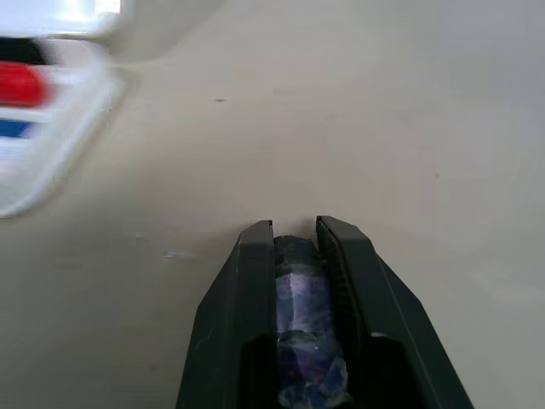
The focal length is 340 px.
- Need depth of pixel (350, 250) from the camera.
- ~7.4 centimeters
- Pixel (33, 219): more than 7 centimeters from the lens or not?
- yep
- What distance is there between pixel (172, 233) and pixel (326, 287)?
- ~5.0 centimeters
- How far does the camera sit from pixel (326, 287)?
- ~7.6 centimeters
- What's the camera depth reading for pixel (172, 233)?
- ~10.1 centimeters
